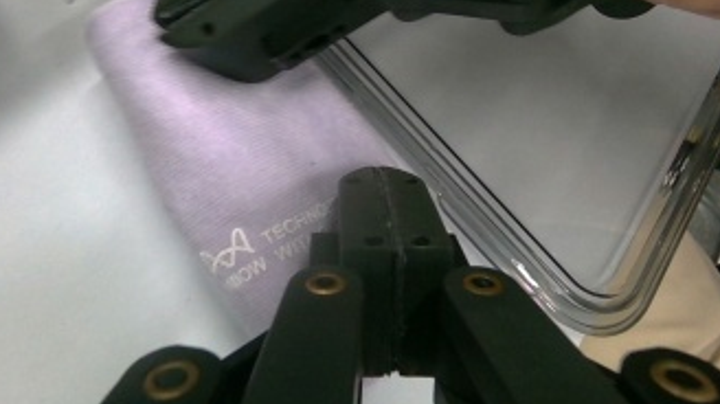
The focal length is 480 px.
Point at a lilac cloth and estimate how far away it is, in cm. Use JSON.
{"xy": [251, 148], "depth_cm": 9.2}
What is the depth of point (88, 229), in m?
0.109
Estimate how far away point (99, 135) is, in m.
0.115
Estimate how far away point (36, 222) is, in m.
0.106
